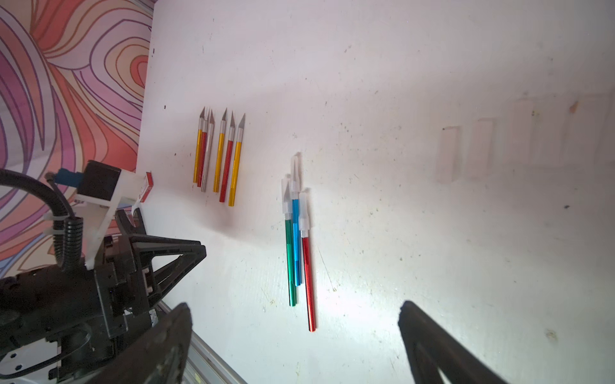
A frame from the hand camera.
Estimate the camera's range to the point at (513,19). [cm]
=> 15.9 cm.
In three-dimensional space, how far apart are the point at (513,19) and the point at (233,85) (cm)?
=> 33.6 cm.
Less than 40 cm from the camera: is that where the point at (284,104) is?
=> Yep.
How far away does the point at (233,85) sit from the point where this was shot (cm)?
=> 35.9 cm.
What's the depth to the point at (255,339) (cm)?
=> 29.1 cm.
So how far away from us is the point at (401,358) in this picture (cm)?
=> 18.6 cm.
